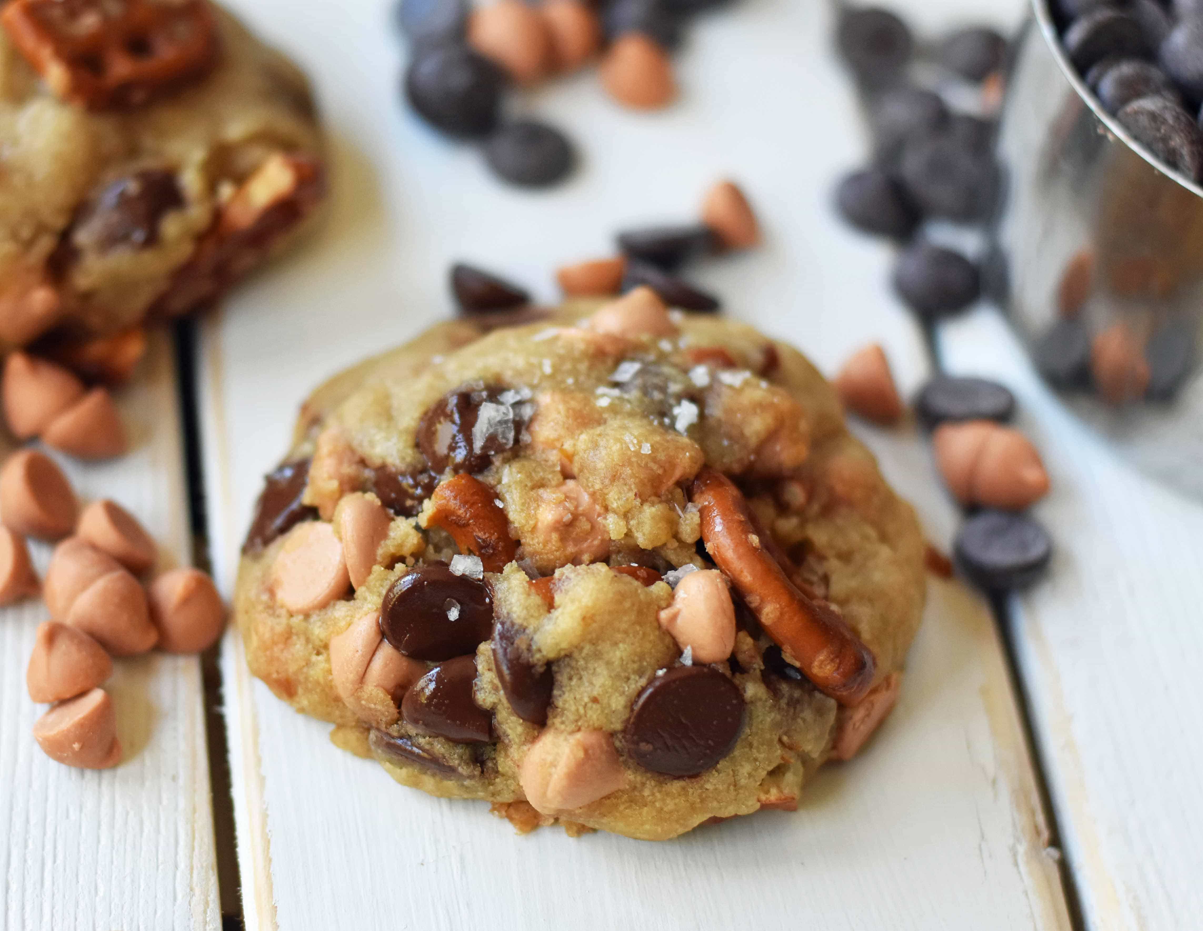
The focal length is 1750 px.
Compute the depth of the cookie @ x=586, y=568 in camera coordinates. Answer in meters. Estimated at 0.198 metres.
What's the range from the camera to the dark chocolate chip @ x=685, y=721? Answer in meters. About 0.193 metres.
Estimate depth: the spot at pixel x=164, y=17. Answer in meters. Around 0.243 metres.
